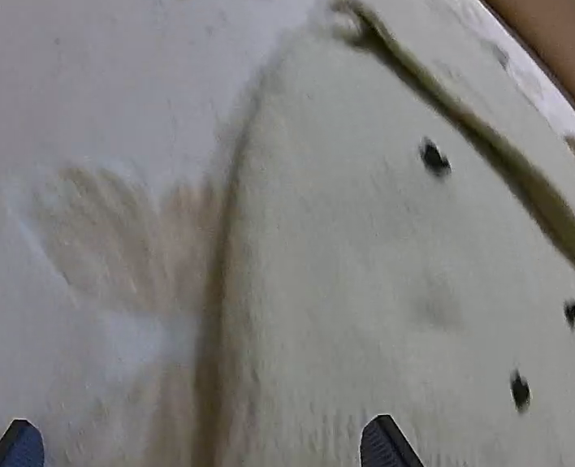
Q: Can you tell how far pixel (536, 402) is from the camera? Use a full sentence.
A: Relative to the camera, pixel (536, 402) sits at a depth of 24.8 centimeters.
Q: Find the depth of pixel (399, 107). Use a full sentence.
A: In this image, the depth of pixel (399, 107) is roughly 28.7 centimeters.
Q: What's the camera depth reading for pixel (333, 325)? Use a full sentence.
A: Pixel (333, 325) appears at a camera distance of 18.0 centimeters.
